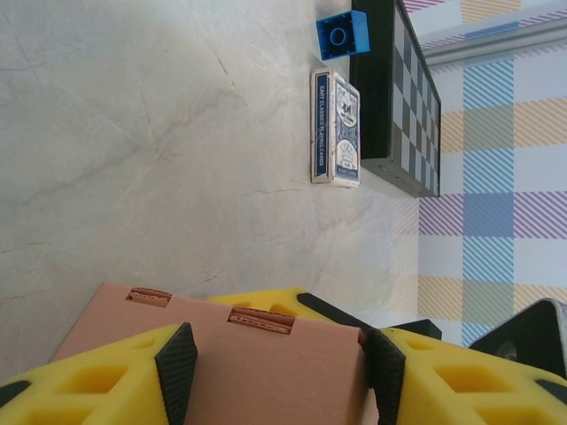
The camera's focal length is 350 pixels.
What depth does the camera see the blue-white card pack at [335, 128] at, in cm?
I'd say 27.7 centimetres.
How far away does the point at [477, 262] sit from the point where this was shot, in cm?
It's 69.3 centimetres away.
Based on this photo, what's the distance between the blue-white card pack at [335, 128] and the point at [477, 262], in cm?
Somewhere around 57.1 centimetres.
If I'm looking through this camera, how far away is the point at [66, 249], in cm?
Estimated at 12.1 centimetres.
